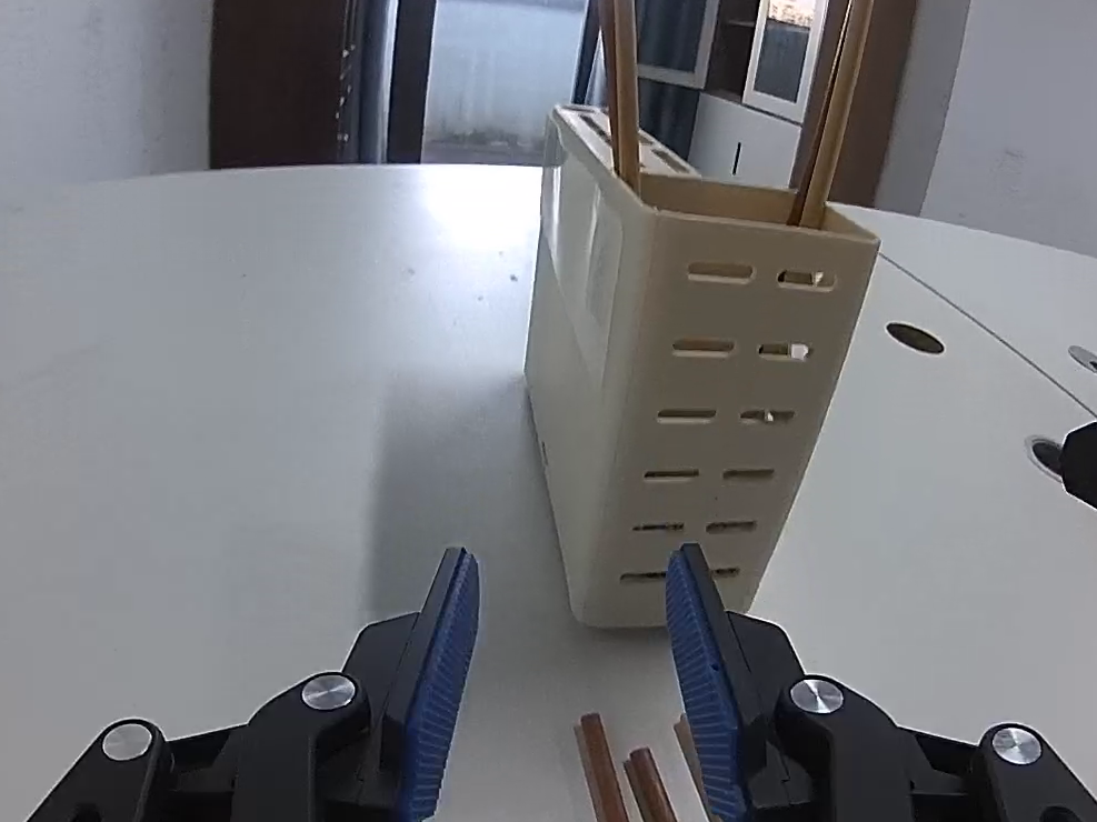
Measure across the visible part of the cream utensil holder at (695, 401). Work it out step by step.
Physical size ≈ 16.8 cm
Edge pixels: (581, 621), (715, 182)
Apparent size = √((715 − 581)² + (621 − 182)²) = 459 px
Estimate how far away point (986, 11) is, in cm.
171.0
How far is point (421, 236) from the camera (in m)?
0.619
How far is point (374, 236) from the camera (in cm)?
60.1
